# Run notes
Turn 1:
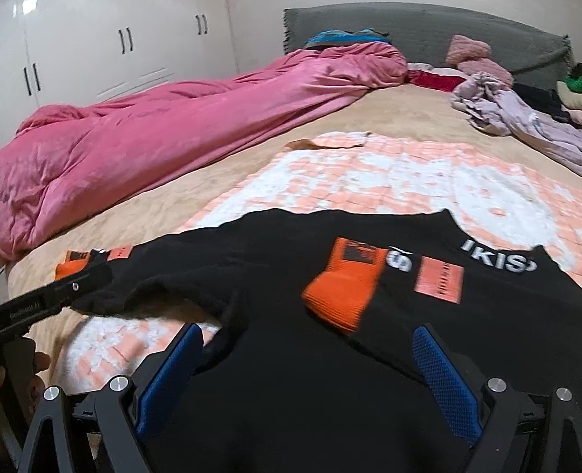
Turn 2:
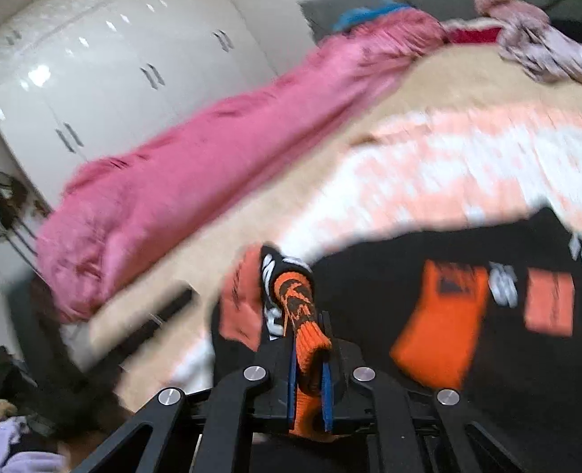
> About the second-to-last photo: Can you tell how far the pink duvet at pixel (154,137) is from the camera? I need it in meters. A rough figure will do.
0.52 m
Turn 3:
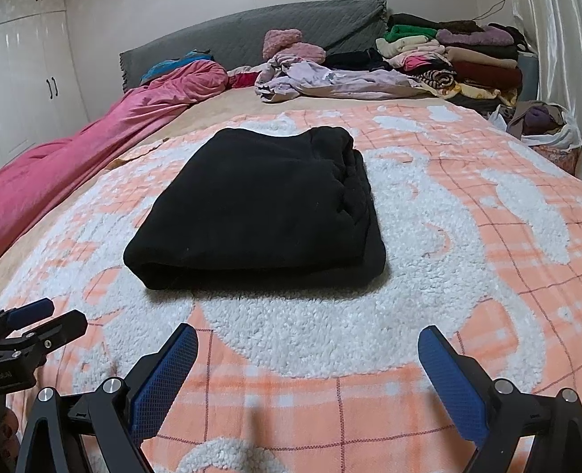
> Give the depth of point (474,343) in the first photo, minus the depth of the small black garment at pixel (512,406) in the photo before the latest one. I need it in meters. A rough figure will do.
0.07 m
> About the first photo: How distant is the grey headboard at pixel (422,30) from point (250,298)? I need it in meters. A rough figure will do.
1.99 m
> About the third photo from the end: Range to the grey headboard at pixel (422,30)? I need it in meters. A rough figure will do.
1.28 m
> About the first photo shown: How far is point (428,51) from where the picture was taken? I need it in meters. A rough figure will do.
1.33 m
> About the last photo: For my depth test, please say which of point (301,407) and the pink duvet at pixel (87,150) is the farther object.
the pink duvet at pixel (87,150)
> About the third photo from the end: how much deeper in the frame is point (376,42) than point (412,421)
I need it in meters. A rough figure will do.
1.04 m
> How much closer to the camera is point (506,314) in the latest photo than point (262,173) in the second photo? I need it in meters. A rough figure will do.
0.42 m
